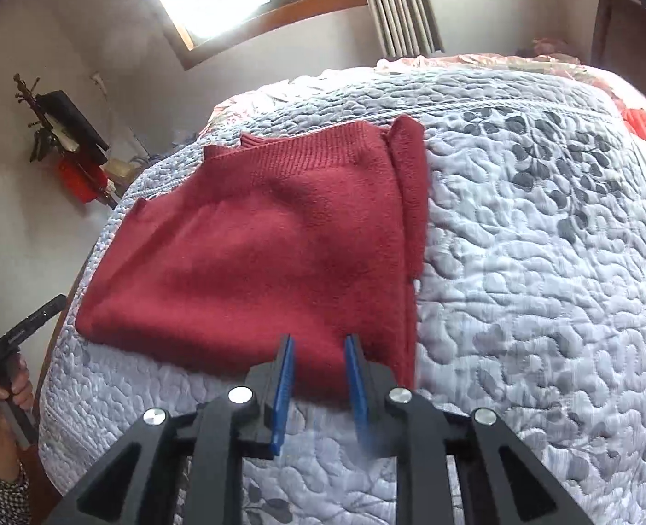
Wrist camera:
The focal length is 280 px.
Prompt: Determine whether the surface at x=153, y=195 is positioned farther from the camera than the surface at x=114, y=428. Answer yes or no.
Response: yes

Prompt: I'd like to know the distance between the surface at x=153, y=195 and the surface at x=114, y=428. (Unit: cm)
Response: 45.4 cm

Prompt: Quick check: how far is the surface at x=427, y=163 from the surface at x=493, y=420, in cm?
Response: 24.8 cm

Prompt: Not the pixel distance, the real one: how far is the surface at x=411, y=376 from the surface at x=158, y=333, in cm?
Response: 24.1 cm

Prompt: Estimate the camera's range to the surface at x=493, y=420. (Unit: cm)
Response: 6.3 cm

Prompt: Given 10 cm, is the surface at x=427, y=163 nearer the camera than that? Answer yes or no.
Response: no

